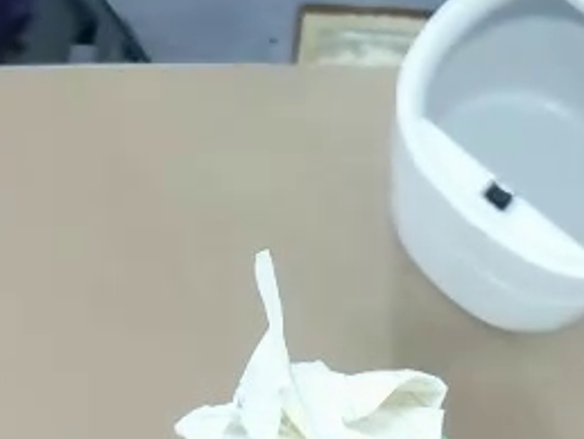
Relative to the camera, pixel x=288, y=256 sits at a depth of 43 cm.
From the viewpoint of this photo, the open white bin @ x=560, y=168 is 43 cm away.
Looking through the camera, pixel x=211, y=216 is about 44 cm away.
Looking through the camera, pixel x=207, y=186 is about 45 cm away.
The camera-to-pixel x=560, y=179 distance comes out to 43 cm.
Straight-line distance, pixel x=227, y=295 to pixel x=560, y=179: 19 cm.
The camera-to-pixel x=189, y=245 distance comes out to 44 cm.
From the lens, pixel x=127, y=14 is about 150 cm away.
